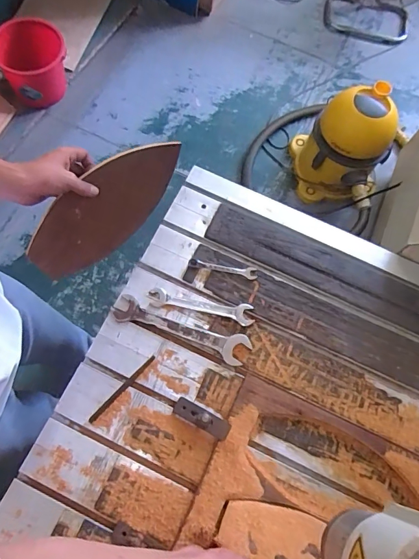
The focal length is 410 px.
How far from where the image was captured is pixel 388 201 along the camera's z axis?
149.6 centimetres

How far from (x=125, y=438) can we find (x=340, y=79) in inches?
79.11

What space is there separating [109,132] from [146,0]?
78.8cm

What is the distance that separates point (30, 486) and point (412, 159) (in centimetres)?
174.7

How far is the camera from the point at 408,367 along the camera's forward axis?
2.486 ft

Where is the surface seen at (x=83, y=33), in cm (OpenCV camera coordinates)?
(-59.4, -116.5, 188.1)

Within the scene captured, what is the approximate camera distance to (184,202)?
82.6 centimetres

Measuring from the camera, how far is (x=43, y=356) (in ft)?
3.483

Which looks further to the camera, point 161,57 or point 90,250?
point 161,57

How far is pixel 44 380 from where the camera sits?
113.7cm

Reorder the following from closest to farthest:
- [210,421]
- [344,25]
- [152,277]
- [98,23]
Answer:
[210,421], [152,277], [98,23], [344,25]

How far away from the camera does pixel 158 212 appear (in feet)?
5.532

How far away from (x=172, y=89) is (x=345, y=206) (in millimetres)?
956

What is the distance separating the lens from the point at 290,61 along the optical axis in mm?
2035

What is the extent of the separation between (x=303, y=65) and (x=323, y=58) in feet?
0.374

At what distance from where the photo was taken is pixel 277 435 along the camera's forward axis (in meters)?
0.694

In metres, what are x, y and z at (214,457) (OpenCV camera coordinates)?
(0.007, 0.287, 0.660)

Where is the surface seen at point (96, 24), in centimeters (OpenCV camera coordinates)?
(-53.6, -121.1, 189.3)

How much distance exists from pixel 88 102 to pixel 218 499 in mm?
1694

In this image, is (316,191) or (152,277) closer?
(152,277)

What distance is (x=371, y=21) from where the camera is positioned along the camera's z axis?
214.3 cm

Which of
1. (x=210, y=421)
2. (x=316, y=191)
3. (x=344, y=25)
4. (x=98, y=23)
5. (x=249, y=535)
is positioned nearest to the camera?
(x=249, y=535)

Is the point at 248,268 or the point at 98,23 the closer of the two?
the point at 248,268
